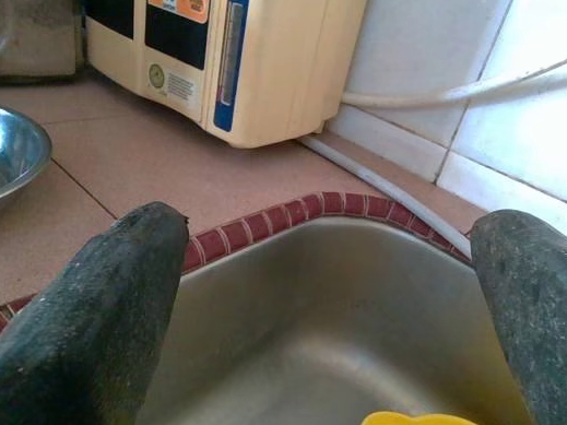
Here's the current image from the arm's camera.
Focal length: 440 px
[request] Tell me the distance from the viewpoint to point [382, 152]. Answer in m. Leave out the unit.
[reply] 0.434
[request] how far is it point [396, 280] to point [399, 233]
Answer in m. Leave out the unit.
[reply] 0.038
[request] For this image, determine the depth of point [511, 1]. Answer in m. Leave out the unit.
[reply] 0.331
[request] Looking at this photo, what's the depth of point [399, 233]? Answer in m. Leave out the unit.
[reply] 0.337
